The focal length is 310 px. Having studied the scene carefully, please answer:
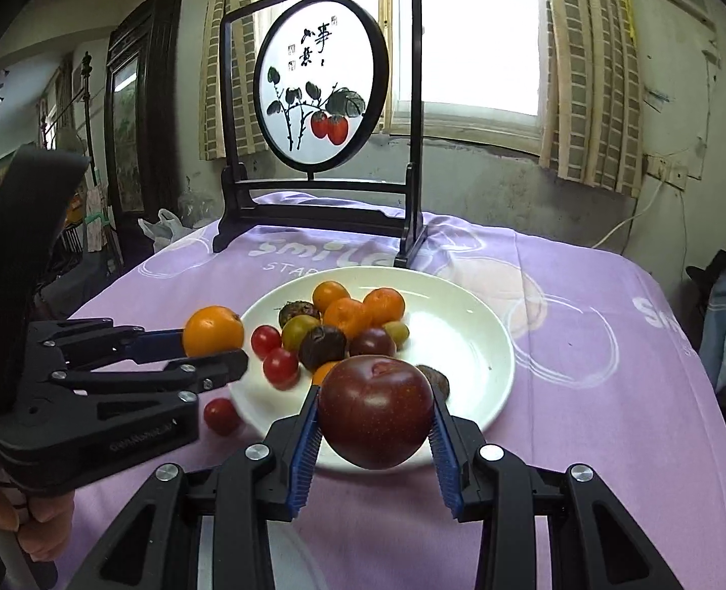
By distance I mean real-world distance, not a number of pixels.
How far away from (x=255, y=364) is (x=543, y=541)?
275 mm

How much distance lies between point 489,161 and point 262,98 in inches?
29.13

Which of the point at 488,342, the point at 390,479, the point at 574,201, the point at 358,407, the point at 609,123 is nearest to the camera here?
the point at 358,407

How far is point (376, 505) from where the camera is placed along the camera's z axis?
0.171 metres

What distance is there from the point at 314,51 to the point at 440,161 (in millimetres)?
707

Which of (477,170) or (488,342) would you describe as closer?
(488,342)

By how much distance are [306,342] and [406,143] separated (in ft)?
3.077

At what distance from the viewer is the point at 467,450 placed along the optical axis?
7.6 centimetres

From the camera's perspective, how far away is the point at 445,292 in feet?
1.109

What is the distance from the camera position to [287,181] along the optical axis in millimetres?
489

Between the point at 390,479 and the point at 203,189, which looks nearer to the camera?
the point at 390,479

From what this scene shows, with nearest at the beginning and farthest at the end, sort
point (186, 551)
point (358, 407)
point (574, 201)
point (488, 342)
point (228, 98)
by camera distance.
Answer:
point (186, 551) → point (358, 407) → point (488, 342) → point (228, 98) → point (574, 201)

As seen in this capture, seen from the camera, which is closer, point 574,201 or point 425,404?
point 425,404

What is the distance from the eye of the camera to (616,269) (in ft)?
1.310

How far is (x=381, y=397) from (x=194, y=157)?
5.455ft

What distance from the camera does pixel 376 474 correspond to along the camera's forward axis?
0.191 metres

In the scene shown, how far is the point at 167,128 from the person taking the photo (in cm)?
119.2

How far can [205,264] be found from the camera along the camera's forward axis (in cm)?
46.7

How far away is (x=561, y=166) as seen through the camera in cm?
64.3

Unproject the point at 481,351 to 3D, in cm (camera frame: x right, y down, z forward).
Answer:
(11.1, 5.3, 27.5)

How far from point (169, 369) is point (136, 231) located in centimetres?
177.0

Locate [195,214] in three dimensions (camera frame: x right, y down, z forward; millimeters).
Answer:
(-848, -415, 1384)

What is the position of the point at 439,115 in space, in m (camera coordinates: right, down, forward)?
(0.253, -0.616, 0.913)
